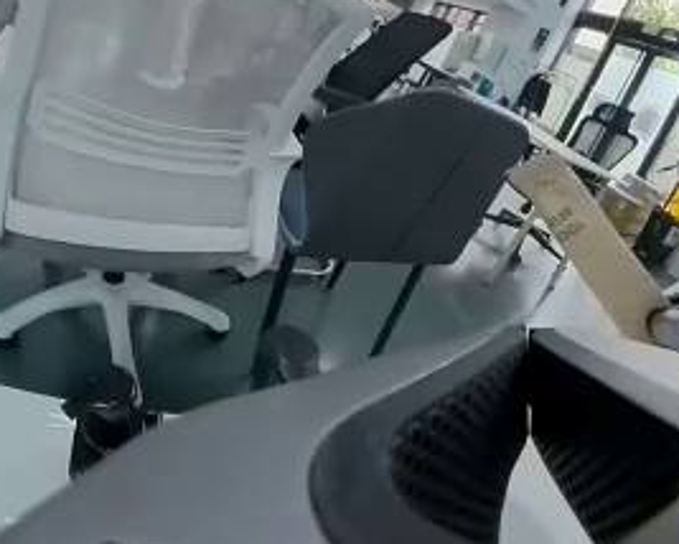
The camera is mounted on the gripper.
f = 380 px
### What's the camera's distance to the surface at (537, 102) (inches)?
174.8 in

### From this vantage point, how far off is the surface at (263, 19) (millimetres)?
455 mm

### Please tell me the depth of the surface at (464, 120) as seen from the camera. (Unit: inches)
22.5 in

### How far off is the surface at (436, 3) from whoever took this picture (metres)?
5.108 m

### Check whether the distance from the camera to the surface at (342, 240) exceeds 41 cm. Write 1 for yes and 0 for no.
1

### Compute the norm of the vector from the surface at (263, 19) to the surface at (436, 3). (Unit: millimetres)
6240 mm

